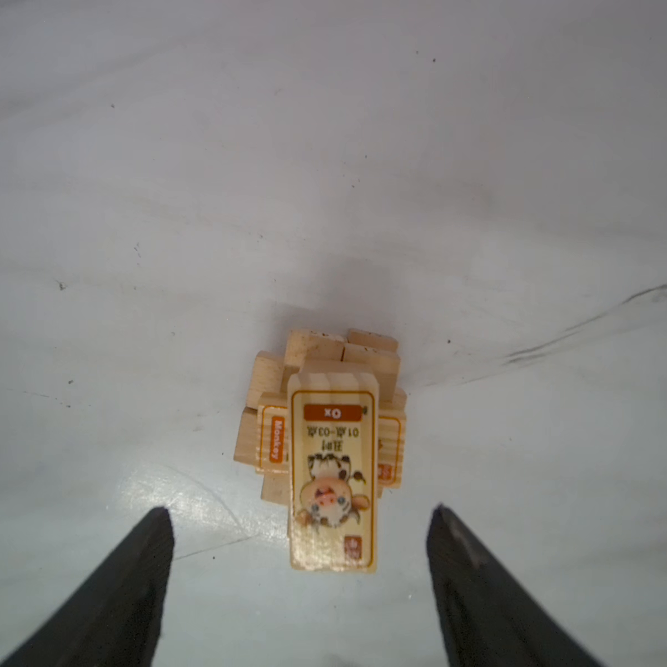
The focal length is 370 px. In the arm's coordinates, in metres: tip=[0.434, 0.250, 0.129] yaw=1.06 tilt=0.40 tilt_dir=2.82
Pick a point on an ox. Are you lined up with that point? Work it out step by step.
Ox: at (332, 479)
Where the gripper would land: (301, 474)
Offset right in the image ≈ 0.010 m
Offset up in the image ≈ -0.001 m
Image right, in the arm's axes = (cos(yaw), sin(yaw)) = (cos(1.06), sin(1.06)) = (0.489, 0.872)
Image up, in the arm's axes = (-sin(yaw), cos(yaw)) = (-0.872, 0.489)
Move = offset right × image right + offset up × image up = 0.010 × (0.489, 0.872) + (-0.001) × (-0.872, 0.489) = (0.006, 0.008) m
Target = tip + move = (0.434, 0.250) + (0.006, 0.008) = (0.440, 0.258) m
Distance to move = √(0.006² + 0.008²) = 0.010 m
Lined up (within 0.02 m)? 0.010 < 0.02, so yes
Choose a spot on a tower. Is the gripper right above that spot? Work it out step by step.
Tower: at (326, 427)
Where the gripper would land: (301, 474)
Offset right in the image ≈ 0.007 m
Offset up in the image ≈ 0.016 m
Image right, in the arm's axes = (cos(yaw), sin(yaw)) = (cos(1.06), sin(1.06)) = (0.489, 0.872)
Image up, in the arm's axes = (-sin(yaw), cos(yaw)) = (-0.872, 0.489)
Move = offset right × image right + offset up × image up = 0.007 × (0.489, 0.872) + 0.016 × (-0.872, 0.489) = (-0.011, 0.014) m
Target = tip + move = (0.434, 0.250) + (-0.011, 0.014) = (0.423, 0.264) m
Distance to move = √((-0.011)² + 0.014²) = 0.018 m
Lined up (within 0.02 m)? 0.018 < 0.02, so yes
